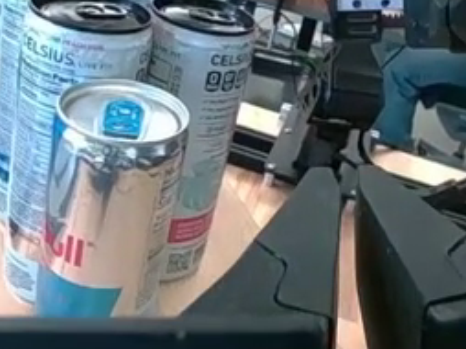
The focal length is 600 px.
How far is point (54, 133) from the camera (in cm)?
23.2
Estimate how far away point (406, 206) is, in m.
0.085
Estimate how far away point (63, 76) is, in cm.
25.2
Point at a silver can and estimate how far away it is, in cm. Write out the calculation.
Location: (116, 201)
Endpoints: (48, 193), (170, 207)
Apparent size = √((170 - 48)² + (207 - 193)²) = 123 px
True size ≈ 4.8 cm
Depth = focal length × true size / apparent size = 600 × 4.8 / 123 = 23.4 cm
